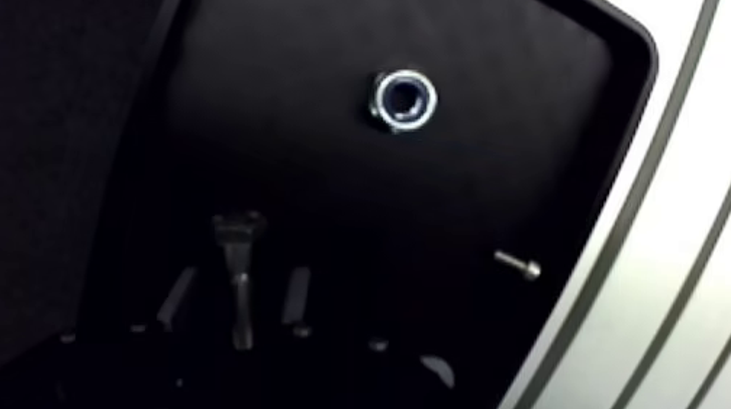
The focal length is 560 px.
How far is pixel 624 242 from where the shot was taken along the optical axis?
0.200 meters

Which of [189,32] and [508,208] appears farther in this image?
[508,208]

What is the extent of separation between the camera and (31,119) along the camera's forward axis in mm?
1056

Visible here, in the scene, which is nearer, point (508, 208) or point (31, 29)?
point (508, 208)

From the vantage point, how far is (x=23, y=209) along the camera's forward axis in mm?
1109

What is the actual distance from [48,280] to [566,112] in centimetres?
130.2

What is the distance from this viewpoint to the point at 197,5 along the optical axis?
0.158 m

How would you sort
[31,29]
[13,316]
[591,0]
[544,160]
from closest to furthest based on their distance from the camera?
[591,0] → [544,160] → [31,29] → [13,316]

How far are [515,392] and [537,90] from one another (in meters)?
0.119

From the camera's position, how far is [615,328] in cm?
21.0

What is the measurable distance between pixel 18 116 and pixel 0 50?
160 millimetres

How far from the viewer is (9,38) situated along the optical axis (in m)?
0.998

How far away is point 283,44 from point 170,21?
0.118 ft

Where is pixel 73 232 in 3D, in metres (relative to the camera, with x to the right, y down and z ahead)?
(-0.665, 0.058, 1.143)

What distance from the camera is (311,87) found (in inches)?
6.64

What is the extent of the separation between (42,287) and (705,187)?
135.2 centimetres

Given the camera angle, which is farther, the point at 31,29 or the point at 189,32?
the point at 31,29

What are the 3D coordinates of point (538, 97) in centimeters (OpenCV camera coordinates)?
(5.8, -3.6, 17.7)

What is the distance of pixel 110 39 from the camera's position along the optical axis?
3.406 feet

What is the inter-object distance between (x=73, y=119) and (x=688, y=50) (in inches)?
46.11

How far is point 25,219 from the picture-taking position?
3.663ft

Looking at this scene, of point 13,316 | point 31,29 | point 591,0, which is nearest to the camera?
point 591,0

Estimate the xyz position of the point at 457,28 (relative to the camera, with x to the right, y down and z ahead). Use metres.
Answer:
(0.029, -0.056, 0.168)
